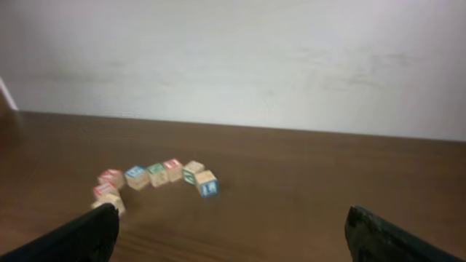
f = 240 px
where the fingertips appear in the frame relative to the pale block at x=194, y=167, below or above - below
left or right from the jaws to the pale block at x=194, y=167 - left
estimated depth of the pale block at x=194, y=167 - 0.45 meters
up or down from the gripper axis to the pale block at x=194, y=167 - down
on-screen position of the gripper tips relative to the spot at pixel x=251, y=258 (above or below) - above
